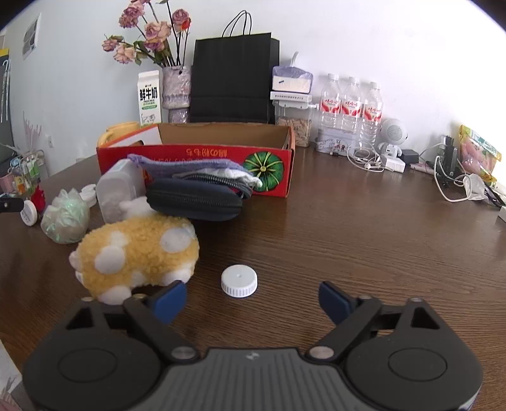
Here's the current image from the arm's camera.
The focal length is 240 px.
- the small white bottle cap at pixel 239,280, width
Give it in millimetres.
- 28 millimetres
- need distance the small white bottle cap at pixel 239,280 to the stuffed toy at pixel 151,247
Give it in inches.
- 2.9 inches
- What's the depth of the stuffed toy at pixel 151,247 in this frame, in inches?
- 6.0 inches
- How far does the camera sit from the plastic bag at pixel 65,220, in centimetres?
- 19.8 centimetres
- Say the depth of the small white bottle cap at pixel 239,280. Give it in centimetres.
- 18.4 centimetres
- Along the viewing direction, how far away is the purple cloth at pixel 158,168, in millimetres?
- 238 millimetres
